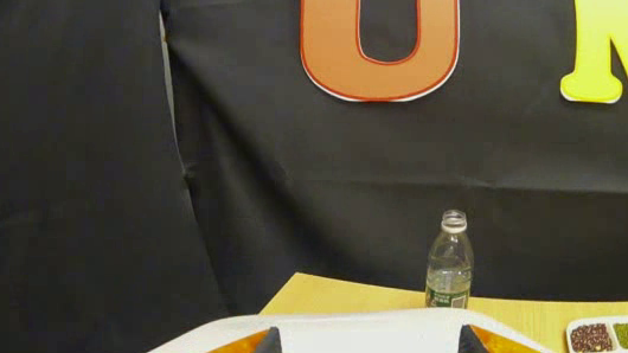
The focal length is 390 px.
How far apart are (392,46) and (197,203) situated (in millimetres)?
498

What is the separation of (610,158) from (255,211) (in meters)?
0.665

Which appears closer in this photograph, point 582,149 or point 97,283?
point 582,149

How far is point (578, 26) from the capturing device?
436mm

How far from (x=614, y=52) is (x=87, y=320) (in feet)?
3.403

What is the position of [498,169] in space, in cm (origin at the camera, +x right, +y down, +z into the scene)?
(29.4, -1.2, 55.5)

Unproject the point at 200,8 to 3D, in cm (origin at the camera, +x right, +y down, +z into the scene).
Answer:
(-22.9, -35.3, 63.3)

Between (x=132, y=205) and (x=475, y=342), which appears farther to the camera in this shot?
(x=132, y=205)

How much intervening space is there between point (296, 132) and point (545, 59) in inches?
17.15

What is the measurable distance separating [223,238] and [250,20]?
0.489 metres

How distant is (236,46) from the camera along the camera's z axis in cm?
64.3

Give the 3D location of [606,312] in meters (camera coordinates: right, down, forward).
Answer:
(0.434, 0.244, 0.416)

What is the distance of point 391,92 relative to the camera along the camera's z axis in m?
0.582

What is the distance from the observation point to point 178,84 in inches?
27.22

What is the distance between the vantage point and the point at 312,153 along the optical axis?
653 mm

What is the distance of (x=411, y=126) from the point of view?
0.586m

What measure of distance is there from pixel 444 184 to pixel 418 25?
0.978 feet

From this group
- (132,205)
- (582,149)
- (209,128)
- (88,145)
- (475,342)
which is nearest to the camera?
(475,342)

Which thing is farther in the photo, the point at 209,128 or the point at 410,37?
the point at 209,128

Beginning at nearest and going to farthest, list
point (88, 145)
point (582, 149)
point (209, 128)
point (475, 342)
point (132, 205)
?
point (475, 342) < point (582, 149) < point (88, 145) < point (132, 205) < point (209, 128)

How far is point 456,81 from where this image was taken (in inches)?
21.29

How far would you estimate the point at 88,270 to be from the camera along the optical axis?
1.859 feet

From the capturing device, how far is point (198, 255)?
2.424 feet
